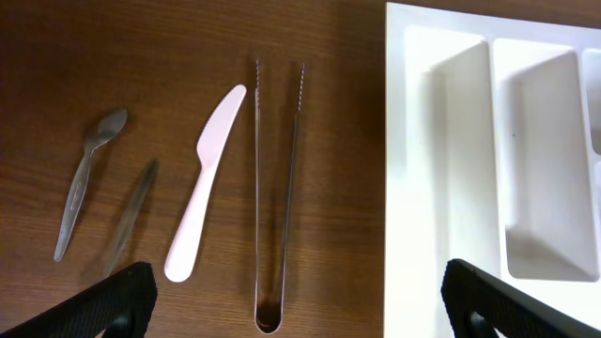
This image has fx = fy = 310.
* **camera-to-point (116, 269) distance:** 0.237 metres.
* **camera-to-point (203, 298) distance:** 0.241 metres.
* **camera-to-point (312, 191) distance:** 0.266 metres.
